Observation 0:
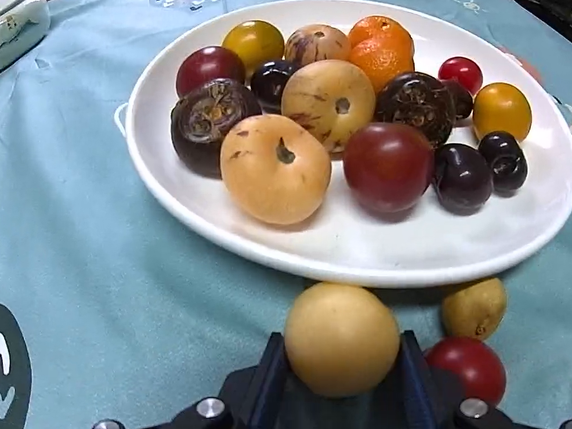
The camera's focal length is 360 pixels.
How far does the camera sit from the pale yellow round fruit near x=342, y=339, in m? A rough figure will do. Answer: 0.10 m
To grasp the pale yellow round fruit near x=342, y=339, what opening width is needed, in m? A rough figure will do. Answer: 0.04 m
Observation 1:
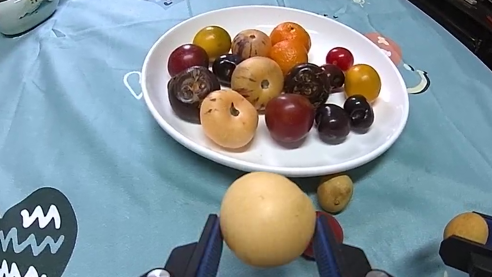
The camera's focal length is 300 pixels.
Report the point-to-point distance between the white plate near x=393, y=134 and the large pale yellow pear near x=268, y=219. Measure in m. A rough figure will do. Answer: 0.16 m
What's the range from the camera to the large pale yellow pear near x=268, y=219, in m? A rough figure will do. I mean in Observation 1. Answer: 0.10 m
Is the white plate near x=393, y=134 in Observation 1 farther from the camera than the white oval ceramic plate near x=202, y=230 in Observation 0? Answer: yes
